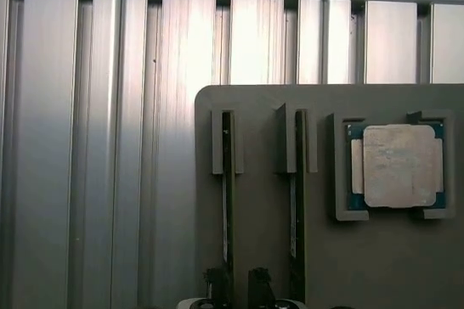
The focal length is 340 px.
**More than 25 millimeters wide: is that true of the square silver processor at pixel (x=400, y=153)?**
yes

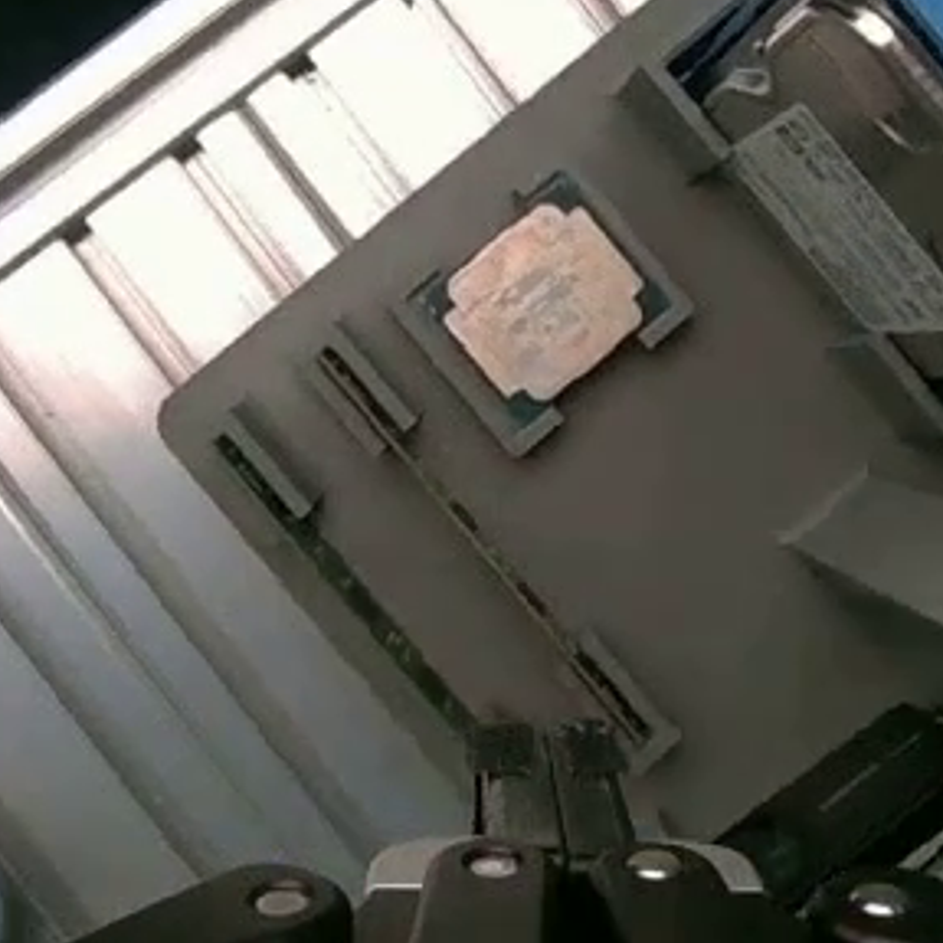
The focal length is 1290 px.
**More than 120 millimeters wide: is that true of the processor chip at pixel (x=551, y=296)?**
no

